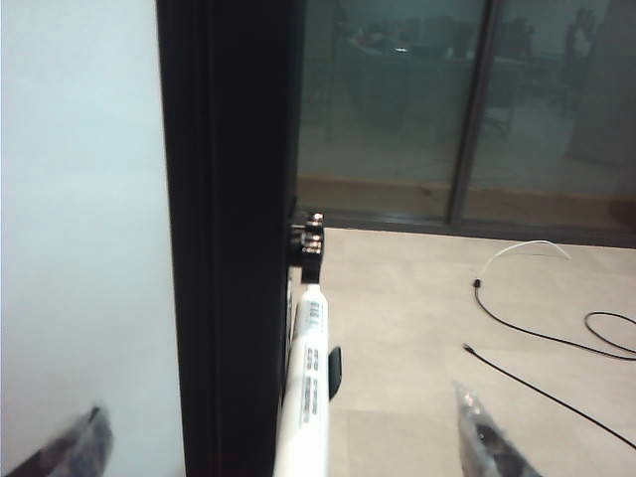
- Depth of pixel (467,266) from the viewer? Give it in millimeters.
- Roughly 2041mm.
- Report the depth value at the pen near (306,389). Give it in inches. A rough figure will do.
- Around 6in.
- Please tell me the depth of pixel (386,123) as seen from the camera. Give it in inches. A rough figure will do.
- It's roughly 79in from the lens.
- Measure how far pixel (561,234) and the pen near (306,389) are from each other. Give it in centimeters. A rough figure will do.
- 242cm
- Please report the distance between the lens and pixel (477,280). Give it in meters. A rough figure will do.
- It's about 1.94m away.
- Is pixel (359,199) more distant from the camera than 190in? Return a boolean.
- False
